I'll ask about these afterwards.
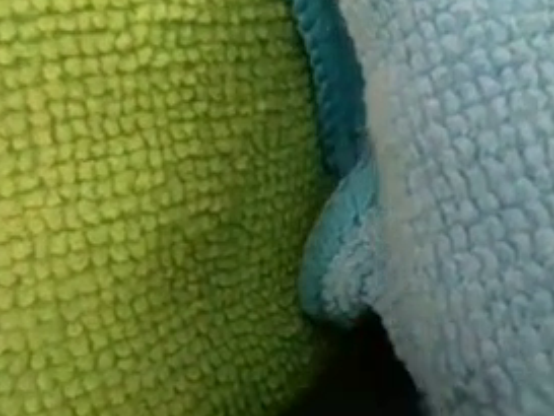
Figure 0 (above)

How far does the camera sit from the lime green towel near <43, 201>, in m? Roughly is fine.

Depth: 0.08 m.

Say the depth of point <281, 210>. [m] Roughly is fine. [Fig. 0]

Depth: 0.09 m.

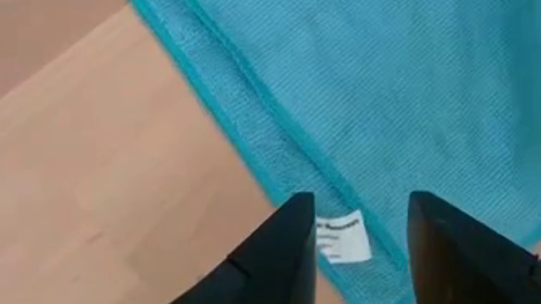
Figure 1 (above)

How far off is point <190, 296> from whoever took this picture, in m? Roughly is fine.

Maybe 0.07 m.

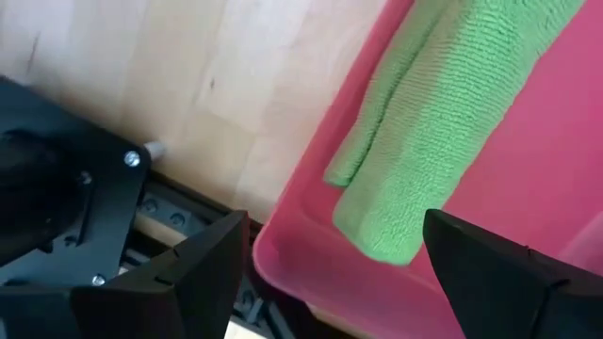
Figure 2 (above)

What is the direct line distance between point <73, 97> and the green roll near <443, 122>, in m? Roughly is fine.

Best guess: 0.23 m.

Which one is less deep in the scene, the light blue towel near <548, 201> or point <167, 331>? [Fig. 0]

I'd say the light blue towel near <548, 201>.

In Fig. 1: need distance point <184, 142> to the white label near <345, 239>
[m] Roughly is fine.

Just about 0.08 m.

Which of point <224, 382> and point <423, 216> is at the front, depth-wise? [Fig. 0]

Looks like point <423, 216>.

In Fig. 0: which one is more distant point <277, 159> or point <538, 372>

That's point <277, 159>.

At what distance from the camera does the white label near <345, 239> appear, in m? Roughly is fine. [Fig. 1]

0.23 m or so.

